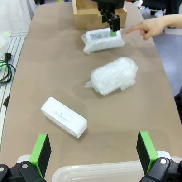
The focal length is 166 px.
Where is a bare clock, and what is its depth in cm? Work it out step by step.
Location: (64, 117)
Edge pixels: (44, 103), (84, 130)
Apparent size = √((84 − 44)² + (130 − 103)²) = 48 px
Real size ≈ 13.9 cm
Distance = focal length × real size ÷ apparent size = 166 × 13.9 ÷ 48 = 48.1 cm
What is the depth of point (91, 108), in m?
0.533
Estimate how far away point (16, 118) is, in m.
0.507
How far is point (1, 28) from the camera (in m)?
1.874
